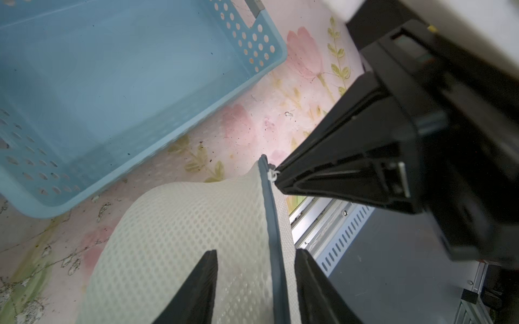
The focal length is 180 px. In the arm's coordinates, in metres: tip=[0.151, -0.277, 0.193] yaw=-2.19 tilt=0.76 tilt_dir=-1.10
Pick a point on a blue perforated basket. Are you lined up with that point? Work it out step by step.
Blue perforated basket: pixel (116, 72)
Where the gripper would land if lowered vertically: (205, 219)
Error right in the image ≈ -0.120 m
Error up in the image ≈ 0.175 m
Image right, in the arm's axes = (cos(yaw), sin(yaw)) = (cos(-2.19), sin(-2.19)) = (-0.580, -0.814)
Image up, in the arm's axes = (-sin(yaw), cos(yaw)) = (0.814, -0.580)
Move = error right × image right + error up × image up = -0.120 × (-0.580, -0.814) + 0.175 × (0.814, -0.580) = (0.212, -0.004) m
Goal = tip + move = (0.151, -0.277) + (0.212, -0.004) = (0.363, -0.281) m
Distance to move = √(0.212² + (-0.004)²) = 0.212 m
Lined up (within 0.02 m)? 0.212 ≥ 0.02, so no
